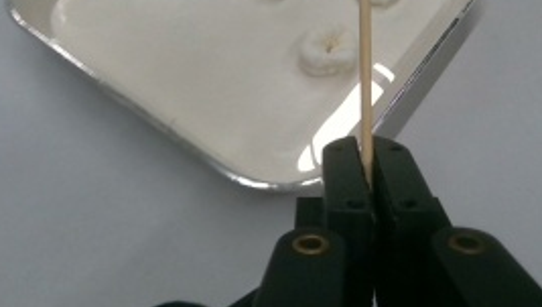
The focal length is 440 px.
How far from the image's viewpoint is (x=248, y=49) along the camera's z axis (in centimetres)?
17.9

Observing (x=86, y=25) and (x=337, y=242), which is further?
(x=86, y=25)

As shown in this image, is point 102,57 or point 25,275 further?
point 102,57

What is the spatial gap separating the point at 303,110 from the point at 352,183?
0.278 feet

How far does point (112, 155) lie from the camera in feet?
0.528

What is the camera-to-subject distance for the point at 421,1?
0.189 m

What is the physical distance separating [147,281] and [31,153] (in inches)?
2.50

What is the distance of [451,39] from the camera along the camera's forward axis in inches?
7.18

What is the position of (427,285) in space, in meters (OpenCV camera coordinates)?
(0.026, 0.022, 0.071)

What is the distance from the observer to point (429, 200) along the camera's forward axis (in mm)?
75

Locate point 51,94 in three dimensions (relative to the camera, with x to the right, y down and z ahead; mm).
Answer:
(-81, -22, 173)

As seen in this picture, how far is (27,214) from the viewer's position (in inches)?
5.98

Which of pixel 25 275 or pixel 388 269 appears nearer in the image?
pixel 388 269

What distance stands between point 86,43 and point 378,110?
0.118 m

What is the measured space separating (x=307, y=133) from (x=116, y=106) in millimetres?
72

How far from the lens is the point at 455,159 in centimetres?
15.6

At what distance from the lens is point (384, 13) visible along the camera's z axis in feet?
0.611
